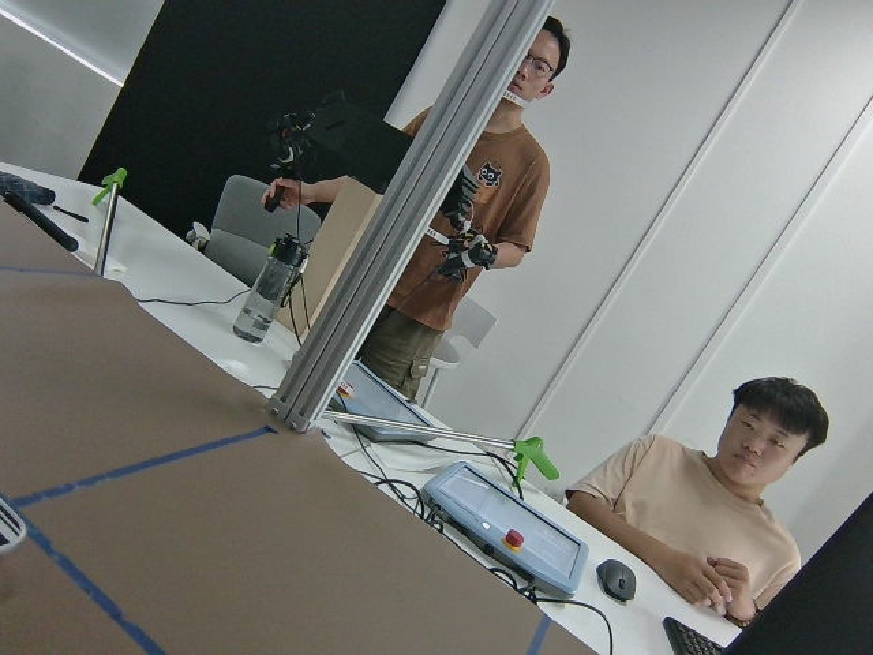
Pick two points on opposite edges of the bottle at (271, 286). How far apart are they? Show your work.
Physical size ~ 23.9 cm
Opposite edges: (247, 339), (295, 238)
Size in the image = sqrt((295 - 247)**2 + (339 - 238)**2) = 112 px
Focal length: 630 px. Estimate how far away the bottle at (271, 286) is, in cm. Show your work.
Distance = focal length * physical size / size in the image = 630 * 23.9 / 112 = 134.4 cm
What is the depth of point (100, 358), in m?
0.74
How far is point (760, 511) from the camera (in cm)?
151.2
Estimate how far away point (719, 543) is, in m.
1.47
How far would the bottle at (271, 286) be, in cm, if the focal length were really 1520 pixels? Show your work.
Distance = focal length * physical size / size in the image = 1520 * 23.9 / 112 = 324.4 cm
